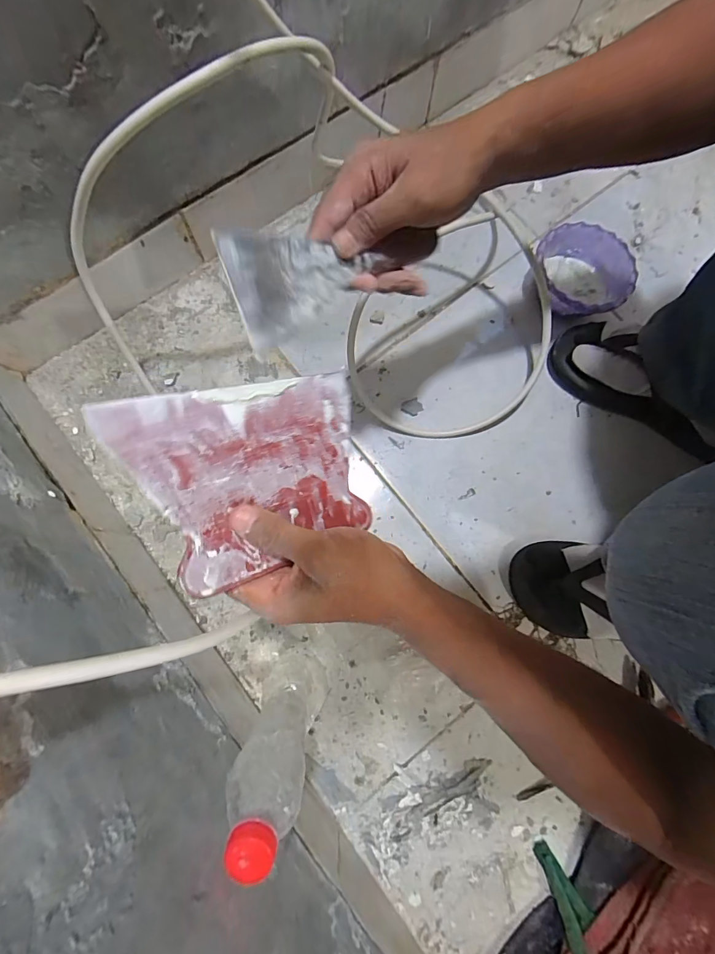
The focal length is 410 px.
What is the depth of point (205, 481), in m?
0.27
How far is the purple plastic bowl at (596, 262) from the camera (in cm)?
54.6
